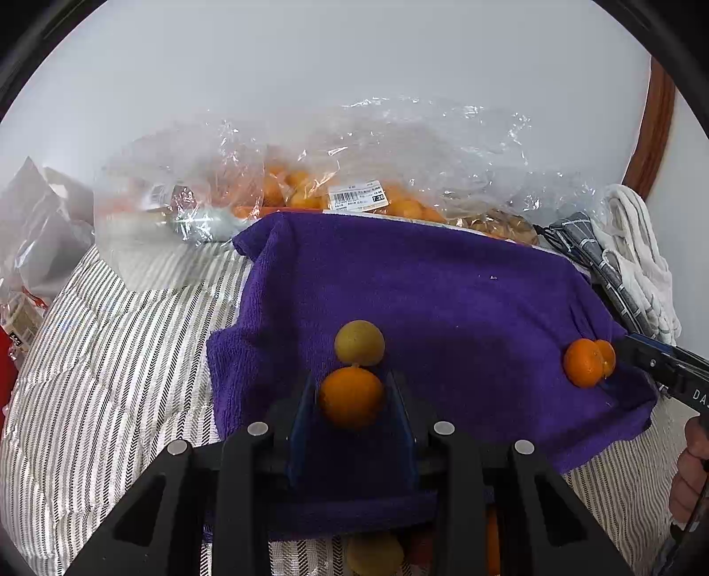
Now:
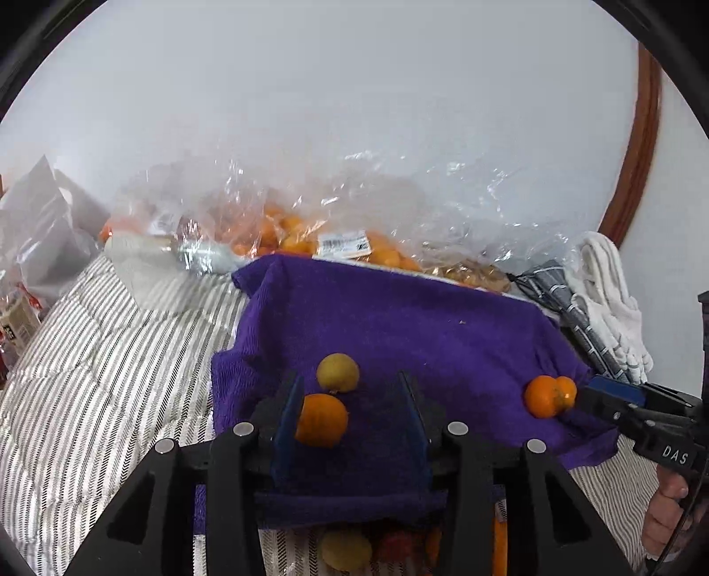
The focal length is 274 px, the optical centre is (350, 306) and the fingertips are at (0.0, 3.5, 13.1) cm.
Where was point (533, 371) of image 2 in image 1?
[571, 333]
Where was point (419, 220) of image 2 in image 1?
[438, 167]
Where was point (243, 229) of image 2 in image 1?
[242, 190]
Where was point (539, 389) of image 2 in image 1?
[578, 354]
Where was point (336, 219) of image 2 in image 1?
[346, 170]
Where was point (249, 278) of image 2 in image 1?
[253, 242]
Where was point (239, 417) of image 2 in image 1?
[244, 407]
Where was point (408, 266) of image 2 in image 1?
[430, 216]
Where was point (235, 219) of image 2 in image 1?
[232, 180]
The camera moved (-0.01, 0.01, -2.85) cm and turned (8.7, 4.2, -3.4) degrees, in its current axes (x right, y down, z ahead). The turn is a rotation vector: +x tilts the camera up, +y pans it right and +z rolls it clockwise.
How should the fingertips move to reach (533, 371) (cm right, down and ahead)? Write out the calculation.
In image 1: (571, 333)
Lens distortion: too large to triangulate
Estimated depth ≈ 24.0 cm
Right of the camera ≈ 19.7 cm
Down from the camera ≈ 6.9 cm
From the fingertips = (right, down, depth) − fingertips = (19.7, 6.9, 24.0) − (0.0, 3.5, 13.1) = (19.7, 3.4, 10.9) cm
Between the fingers? no
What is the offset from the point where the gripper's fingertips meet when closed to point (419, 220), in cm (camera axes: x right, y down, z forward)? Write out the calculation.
In image 1: (438, 167)
Lens distortion: too large to triangulate
Estimated depth ≈ 33.6 cm
Right of the camera ≈ 8.9 cm
Down from the camera ≈ -11.3 cm
From the fingertips = (right, down, depth) − fingertips = (8.9, -11.3, 33.6) − (0.0, 3.5, 13.1) = (8.9, -14.8, 20.5) cm
Between the fingers? no
